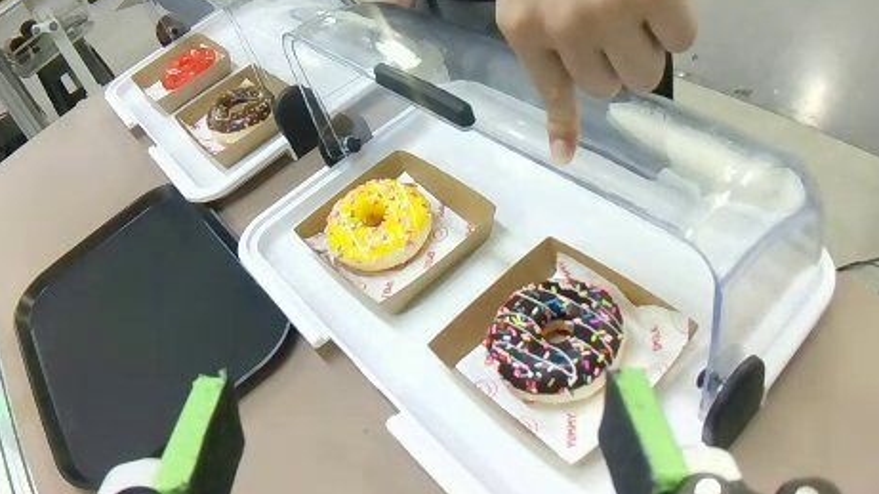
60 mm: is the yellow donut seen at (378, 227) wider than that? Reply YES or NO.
YES
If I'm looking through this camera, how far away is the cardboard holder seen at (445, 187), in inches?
Approx. 23.1 in
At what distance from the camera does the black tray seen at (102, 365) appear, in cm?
Approx. 65.5 cm
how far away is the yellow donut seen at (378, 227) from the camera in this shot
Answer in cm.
Approx. 56.9 cm
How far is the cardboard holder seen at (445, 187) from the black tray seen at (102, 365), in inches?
Approx. 15.4 in
